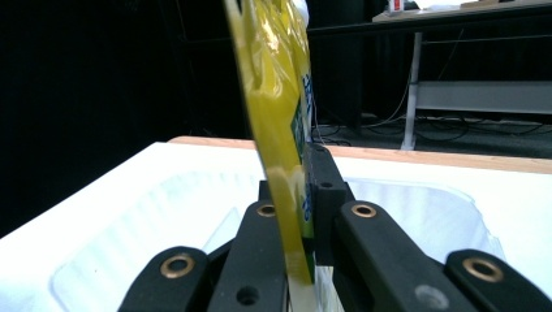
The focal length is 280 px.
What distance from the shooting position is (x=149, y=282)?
0.176ft

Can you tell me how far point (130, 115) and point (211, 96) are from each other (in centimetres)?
44.1

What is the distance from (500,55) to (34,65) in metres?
1.994

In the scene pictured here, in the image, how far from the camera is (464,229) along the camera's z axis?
0.163m

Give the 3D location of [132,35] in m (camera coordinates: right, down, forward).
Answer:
(-0.573, -0.481, 1.124)

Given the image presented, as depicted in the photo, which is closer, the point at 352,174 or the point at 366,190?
the point at 366,190

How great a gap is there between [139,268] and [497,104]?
1701 millimetres

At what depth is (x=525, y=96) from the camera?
1318 mm

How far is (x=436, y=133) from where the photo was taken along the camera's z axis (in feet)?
5.787

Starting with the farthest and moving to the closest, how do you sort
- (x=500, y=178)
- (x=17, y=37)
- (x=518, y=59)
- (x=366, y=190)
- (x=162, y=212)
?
1. (x=518, y=59)
2. (x=17, y=37)
3. (x=500, y=178)
4. (x=162, y=212)
5. (x=366, y=190)

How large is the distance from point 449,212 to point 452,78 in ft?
5.618

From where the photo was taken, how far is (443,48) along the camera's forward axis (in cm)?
149.9

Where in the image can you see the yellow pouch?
[276,130]

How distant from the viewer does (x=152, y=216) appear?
0.231 meters

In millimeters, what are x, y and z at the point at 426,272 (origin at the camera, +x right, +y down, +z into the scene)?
(28, 22, 52)

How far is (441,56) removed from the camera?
151.8 centimetres

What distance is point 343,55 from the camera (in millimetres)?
1543

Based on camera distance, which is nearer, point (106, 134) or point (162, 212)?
point (162, 212)
